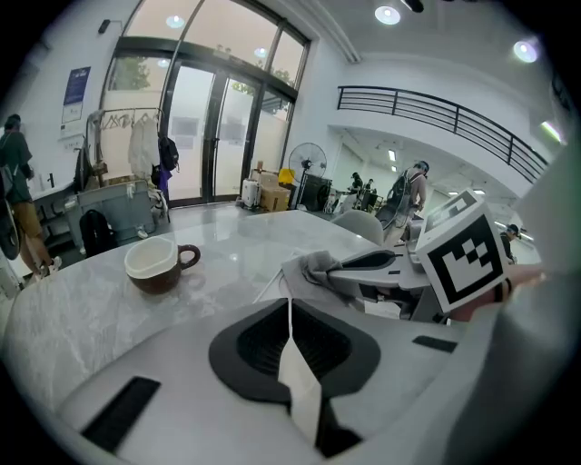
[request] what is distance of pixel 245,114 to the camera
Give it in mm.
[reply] Roughly 2003 mm.
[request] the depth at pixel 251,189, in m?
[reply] Roughly 2.226 m.
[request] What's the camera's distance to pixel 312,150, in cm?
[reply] It's about 236.7 cm away.
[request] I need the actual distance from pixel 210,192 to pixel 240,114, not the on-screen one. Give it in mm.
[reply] ~1517 mm
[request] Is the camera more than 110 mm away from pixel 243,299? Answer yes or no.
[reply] yes
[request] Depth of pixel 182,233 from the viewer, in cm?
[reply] Approximately 33.3 cm.
